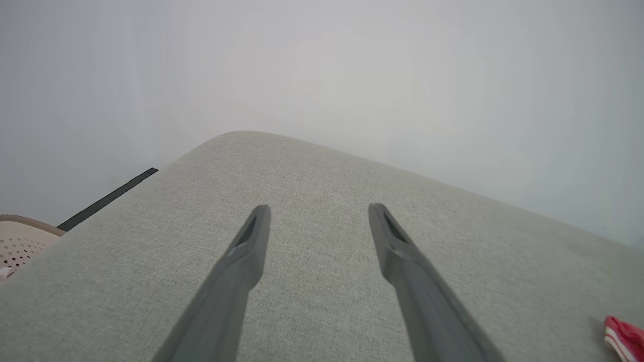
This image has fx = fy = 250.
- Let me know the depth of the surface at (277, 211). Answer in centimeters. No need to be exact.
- 28 cm
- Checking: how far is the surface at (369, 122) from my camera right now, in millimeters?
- 579 mm
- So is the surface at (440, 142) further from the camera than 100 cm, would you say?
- No
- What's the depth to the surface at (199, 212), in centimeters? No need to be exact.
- 26 cm
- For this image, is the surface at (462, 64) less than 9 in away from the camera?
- No
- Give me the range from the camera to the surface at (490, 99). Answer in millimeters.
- 501 mm
